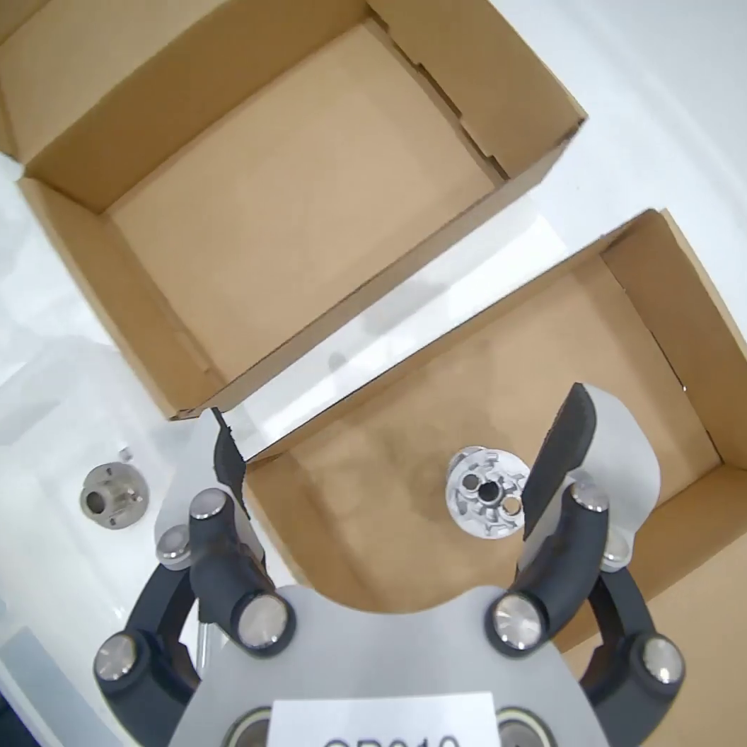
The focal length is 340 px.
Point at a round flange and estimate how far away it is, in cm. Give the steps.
Pixel: (113, 499)
Edge pixels: (105, 528), (125, 463)
Size in pixels = √((125 − 105)² + (528 − 463)²) = 68 px
Real size ≈ 5.6 cm
Distance from the camera = focal length × real size ÷ size in pixels = 340 × 5.6 ÷ 68 = 28.0 cm
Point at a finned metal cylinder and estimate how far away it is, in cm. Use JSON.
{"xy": [487, 493], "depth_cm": 23.2}
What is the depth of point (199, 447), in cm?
9.7
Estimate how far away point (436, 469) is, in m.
0.270
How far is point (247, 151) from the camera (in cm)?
27.0
